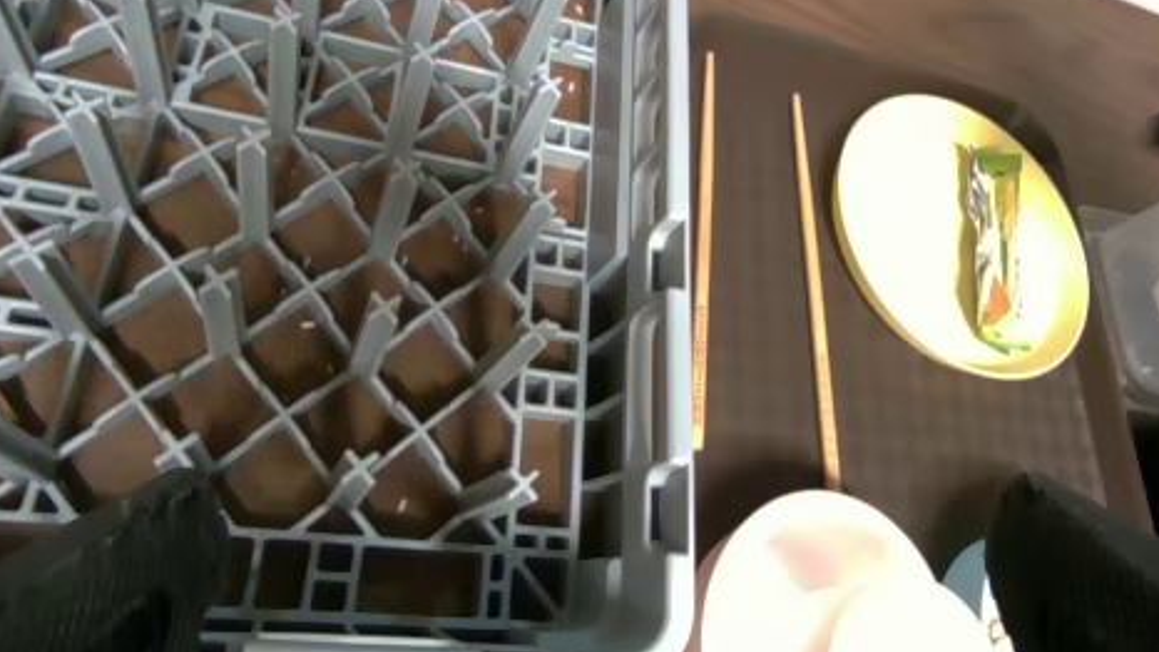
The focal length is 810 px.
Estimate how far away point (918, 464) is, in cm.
42.9
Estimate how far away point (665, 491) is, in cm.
28.5
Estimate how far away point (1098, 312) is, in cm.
51.2
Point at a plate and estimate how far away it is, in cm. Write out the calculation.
Location: (906, 235)
Edge pixels: (851, 131), (1069, 349)
Size in pixels = √((1069 − 851)² + (349 − 131)²) = 308 px
Real size ≈ 18.3 cm
Depth = focal length × real size ÷ size in pixels = 810 × 18.3 ÷ 308 = 48.1 cm
